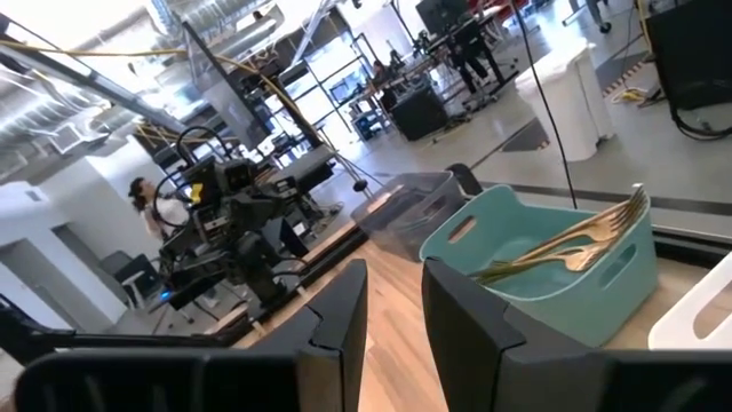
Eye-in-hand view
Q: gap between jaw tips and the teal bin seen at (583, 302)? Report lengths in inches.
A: approx. 9.5 inches
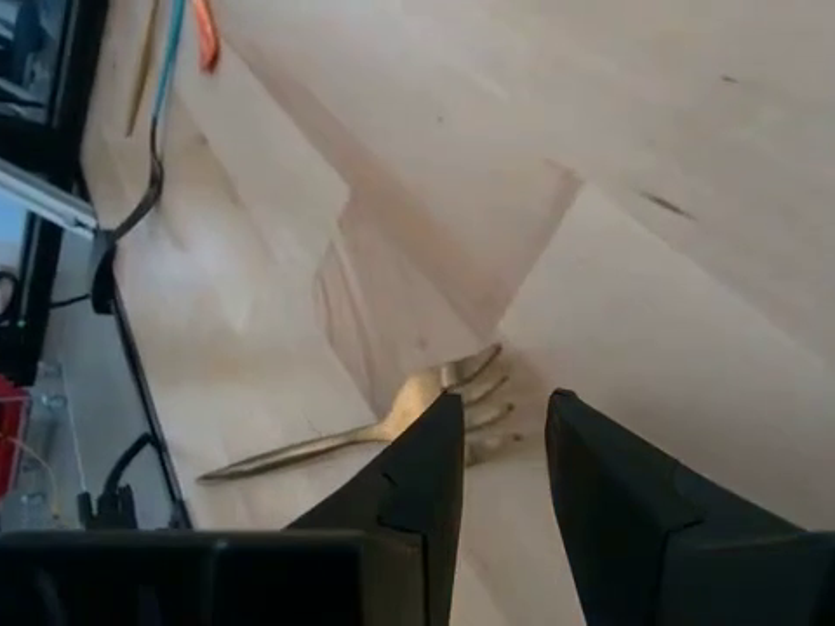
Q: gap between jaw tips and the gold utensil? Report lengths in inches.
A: approx. 1.1 inches
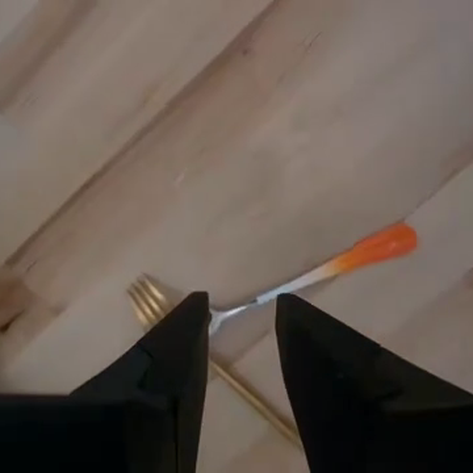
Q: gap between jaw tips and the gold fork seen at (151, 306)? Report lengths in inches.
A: approx. 6.1 inches
